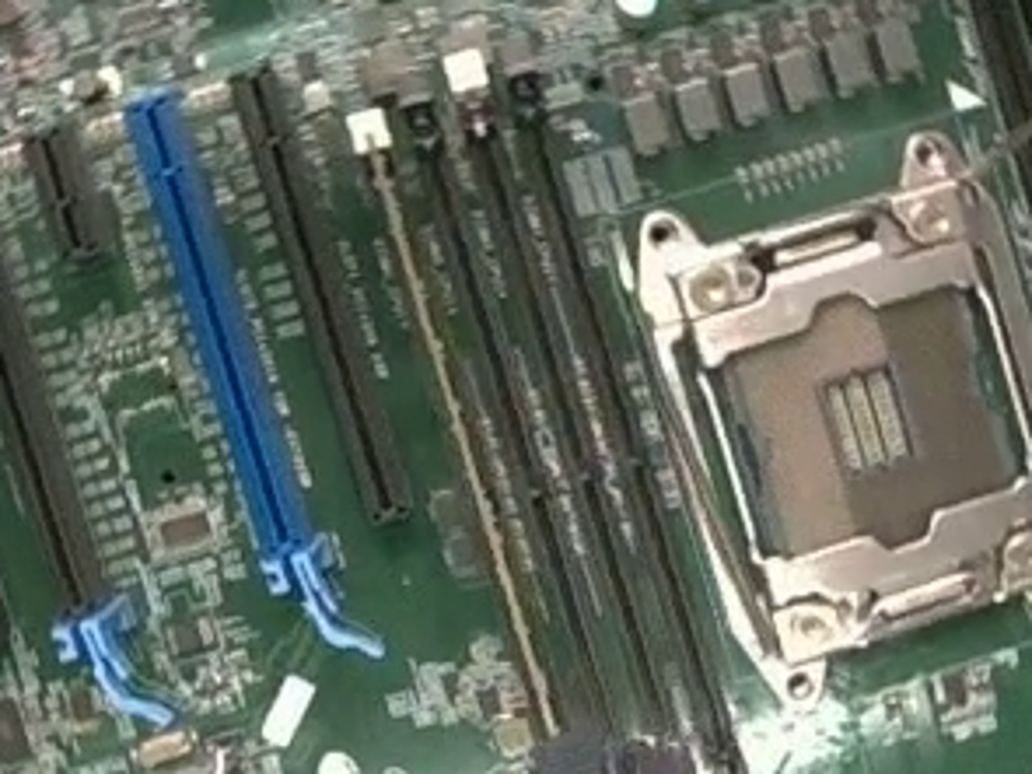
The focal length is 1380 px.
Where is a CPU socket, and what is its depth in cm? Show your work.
Location: (848, 351)
Edge pixels: (804, 220), (927, 626)
Apparent size = sqrt((927 - 804)^2 + (626 - 220)^2) = 424 px
Physical size: about 8.4 cm
Depth = focal length * physical size / apparent size = 1380 * 8.4 / 424 = 27.3 cm
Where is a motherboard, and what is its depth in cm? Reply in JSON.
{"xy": [599, 236], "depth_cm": 27.3}
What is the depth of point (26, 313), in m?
0.27
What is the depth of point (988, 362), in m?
0.28
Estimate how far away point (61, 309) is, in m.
0.27
